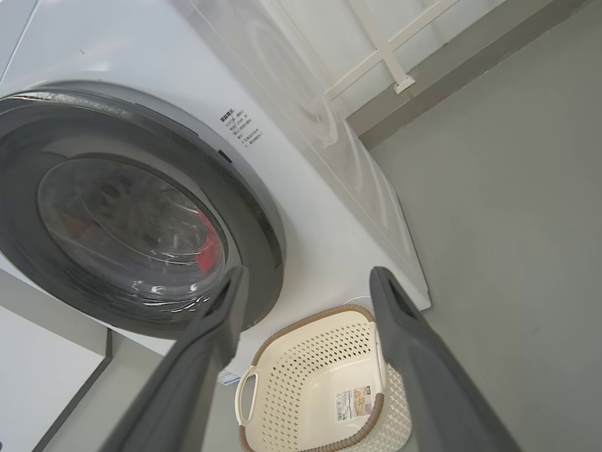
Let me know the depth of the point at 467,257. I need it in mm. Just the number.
586
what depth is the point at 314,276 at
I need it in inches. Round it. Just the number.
20
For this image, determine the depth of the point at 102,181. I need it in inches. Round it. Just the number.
19
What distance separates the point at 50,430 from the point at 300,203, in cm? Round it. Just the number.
209
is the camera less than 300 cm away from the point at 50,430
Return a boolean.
true
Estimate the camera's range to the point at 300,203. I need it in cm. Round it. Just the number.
42
